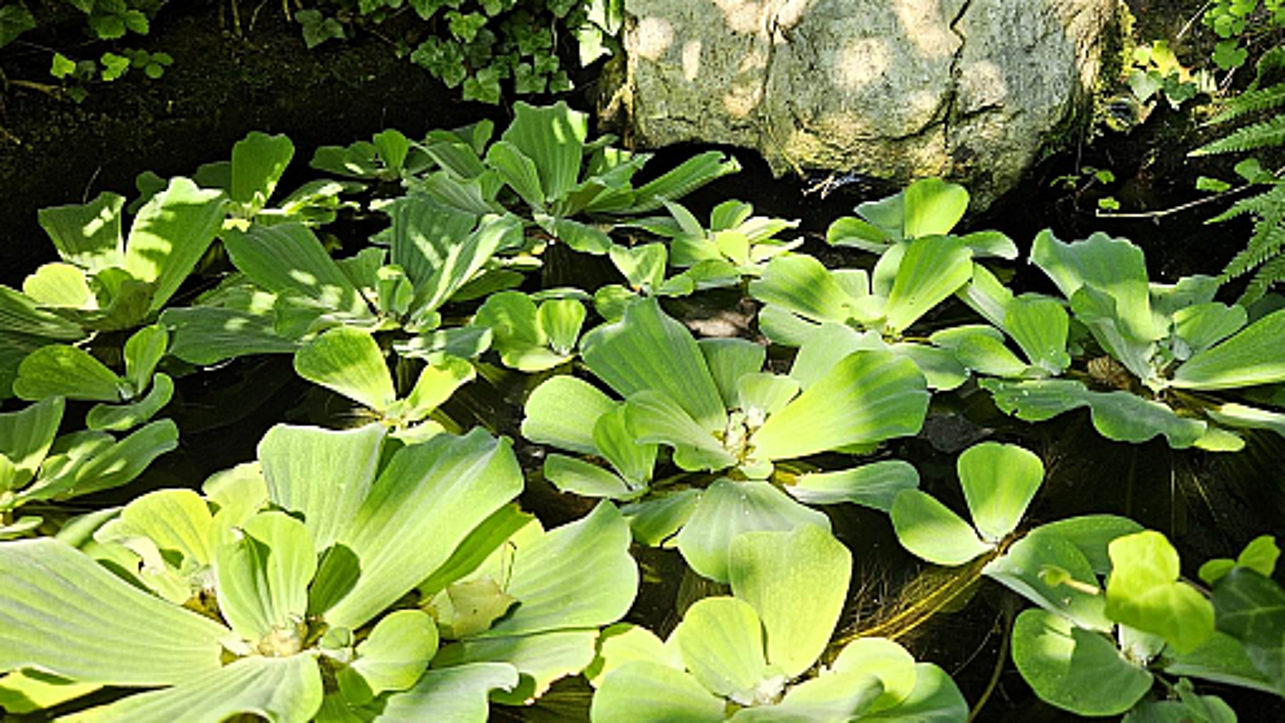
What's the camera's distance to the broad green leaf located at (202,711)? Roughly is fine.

0.65 m

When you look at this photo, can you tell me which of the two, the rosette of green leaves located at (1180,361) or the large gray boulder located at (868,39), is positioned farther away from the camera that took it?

the large gray boulder

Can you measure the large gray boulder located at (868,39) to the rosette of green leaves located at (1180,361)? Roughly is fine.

0.38 m

